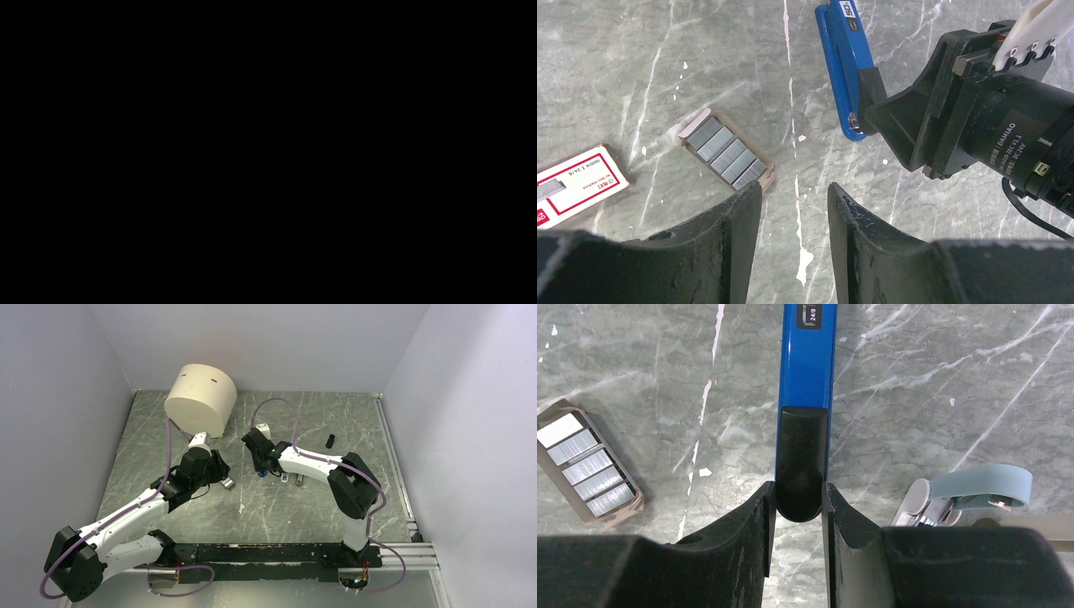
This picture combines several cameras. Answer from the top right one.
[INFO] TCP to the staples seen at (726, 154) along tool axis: 75 millimeters.
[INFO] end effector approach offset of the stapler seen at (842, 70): 176 millimeters.
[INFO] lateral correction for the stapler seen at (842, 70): Right.
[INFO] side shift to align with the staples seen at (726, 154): Left 66 millimeters.
